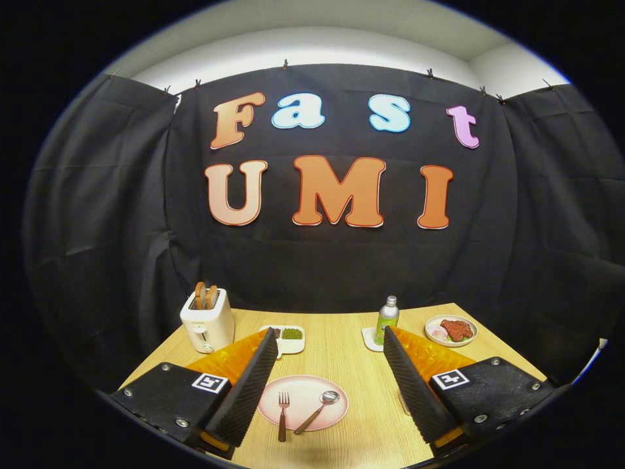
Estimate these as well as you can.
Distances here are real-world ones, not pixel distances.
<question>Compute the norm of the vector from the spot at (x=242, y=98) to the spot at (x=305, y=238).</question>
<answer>roughly 0.795 m</answer>
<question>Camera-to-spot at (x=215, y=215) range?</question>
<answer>0.848 m, roughly.</answer>
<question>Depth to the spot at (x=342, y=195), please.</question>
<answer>0.777 m or so.</answer>
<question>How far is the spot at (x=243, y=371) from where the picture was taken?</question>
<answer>Close to 0.082 m.</answer>
